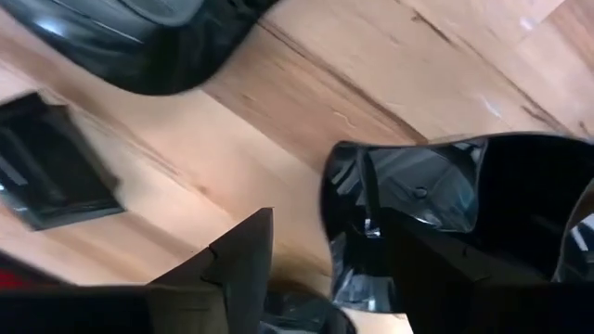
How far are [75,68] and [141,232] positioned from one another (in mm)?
93

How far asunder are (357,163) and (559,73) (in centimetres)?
8.1

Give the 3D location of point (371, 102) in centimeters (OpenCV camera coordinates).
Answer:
(2.8, -2.6, 12.3)

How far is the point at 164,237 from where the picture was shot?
0.571ft

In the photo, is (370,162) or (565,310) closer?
(565,310)

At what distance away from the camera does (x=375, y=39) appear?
0.363 feet

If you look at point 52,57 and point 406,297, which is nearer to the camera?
point 406,297

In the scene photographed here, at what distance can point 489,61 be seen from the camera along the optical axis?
110 millimetres

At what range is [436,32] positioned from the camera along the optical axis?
10.7cm

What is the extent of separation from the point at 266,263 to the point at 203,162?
72 millimetres

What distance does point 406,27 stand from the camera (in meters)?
0.108

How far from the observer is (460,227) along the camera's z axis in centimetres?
13.8

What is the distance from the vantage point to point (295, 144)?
5.34 inches

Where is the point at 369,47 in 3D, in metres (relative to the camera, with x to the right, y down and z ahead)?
(0.025, -0.045, 0.112)

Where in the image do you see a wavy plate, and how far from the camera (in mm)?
(436, 200), 135 mm

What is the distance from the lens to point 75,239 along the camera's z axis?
183 millimetres

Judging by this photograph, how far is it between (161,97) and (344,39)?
81mm

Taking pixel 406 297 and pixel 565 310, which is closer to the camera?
pixel 565 310
